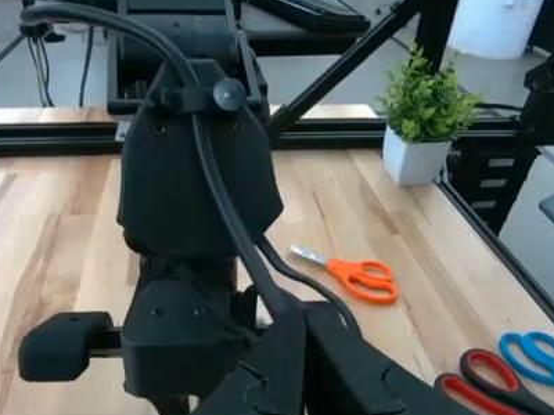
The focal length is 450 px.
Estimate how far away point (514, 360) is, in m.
0.39
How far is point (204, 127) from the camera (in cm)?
17.4
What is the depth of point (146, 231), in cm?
17.6
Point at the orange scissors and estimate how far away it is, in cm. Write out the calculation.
Location: (370, 274)
Edge pixels: (308, 259), (398, 289)
Size in pixels = √((398 - 308)² + (289 - 259)²) = 95 px
Real size ≈ 9.9 cm
Distance = focal length × real size / size in pixels = 450 × 9.9 / 95 = 46.9 cm
